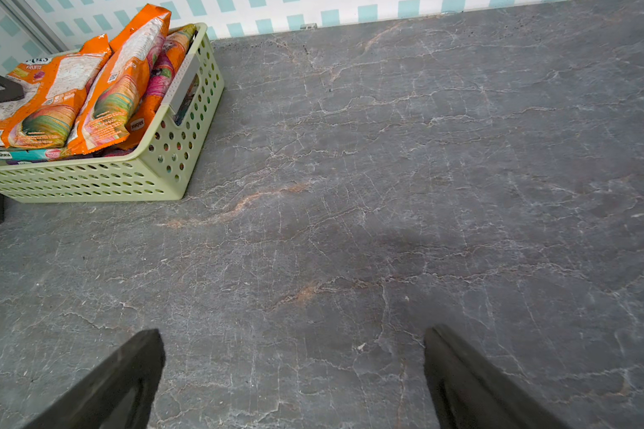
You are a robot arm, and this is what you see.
> In the direction the fingers point, how far is the pale yellow-green basket at x=146, y=175 ahead of the jaws? Roughly is fine.
The forward offset of the pale yellow-green basket at x=146, y=175 from the gripper's fingertips along the tool axis is 195 millimetres.
> From the wrist camera, does the pale yellow-green basket at x=146, y=175 show up left or right of the gripper?
To bring the tool in line with the pale yellow-green basket at x=146, y=175, nudge it left.
> how far do the fingers have to go forward to get to the orange bag at x=99, y=130
Roughly is fine.
In the pointing direction, the distance still to close between the jaws and the orange bag at x=99, y=130 is 208 millimetres.
